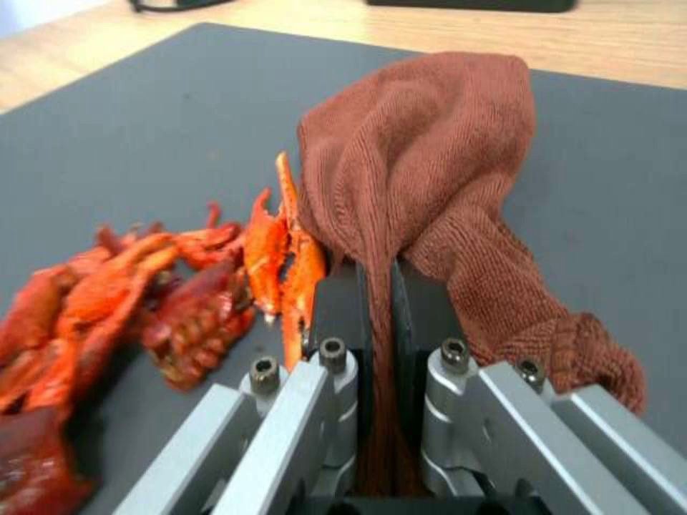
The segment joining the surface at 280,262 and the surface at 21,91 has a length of 0.430m.
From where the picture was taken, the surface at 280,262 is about 0.160m away.
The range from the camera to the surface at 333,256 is 0.138m.
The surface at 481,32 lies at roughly 0.332m from the camera.
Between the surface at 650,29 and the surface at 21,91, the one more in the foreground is the surface at 650,29.
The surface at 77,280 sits 0.145m from the camera.
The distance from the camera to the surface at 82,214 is 0.214m.
